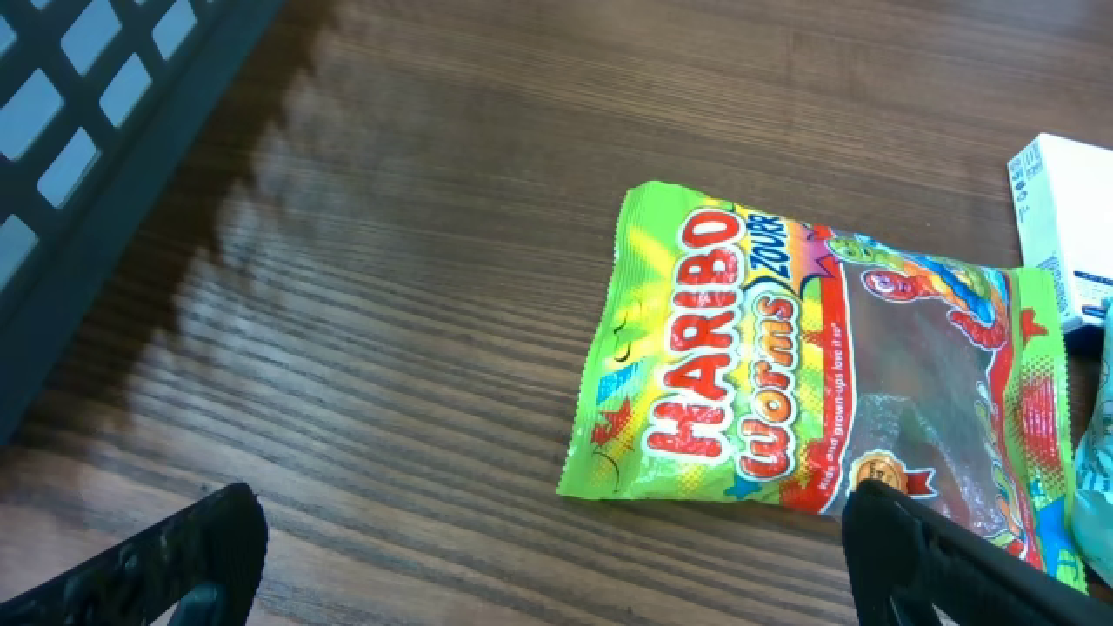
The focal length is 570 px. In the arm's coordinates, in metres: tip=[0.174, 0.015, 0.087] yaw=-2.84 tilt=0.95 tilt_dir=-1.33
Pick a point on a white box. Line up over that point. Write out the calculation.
White box: pixel (1061, 171)
Spot straight below the gripper: (528, 561)
Offset right in the image ≈ 0.240 m
Offset up in the image ≈ 0.165 m
Image right, in the arm's axes = (cos(yaw), sin(yaw)) = (cos(-2.84), sin(-2.84)) = (-0.955, -0.297)
Image up, in the arm's axes = (-sin(yaw), cos(yaw)) = (0.297, -0.955)
Move = offset right * image right + offset up * image up = 0.240 * (-0.955, -0.297) + 0.165 * (0.297, -0.955) = (-0.180, -0.229) m
New position = tip + move = (0.174, 0.015) + (-0.180, -0.229) = (-0.006, -0.214) m
Distance to move = sqrt((-0.180)^2 + (-0.229)^2) = 0.291 m
Lined up already (within 0.02 m)? 0.291 >= 0.02, so no
